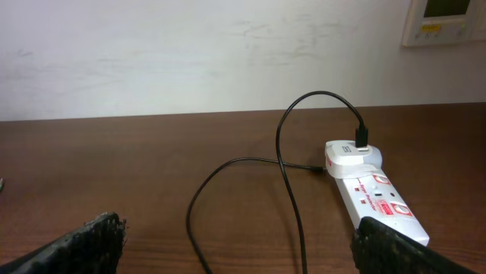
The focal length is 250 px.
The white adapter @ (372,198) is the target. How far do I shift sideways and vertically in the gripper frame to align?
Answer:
Right 16 centimeters; down 12 centimeters.
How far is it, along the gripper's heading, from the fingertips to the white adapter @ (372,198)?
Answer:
17 centimeters.
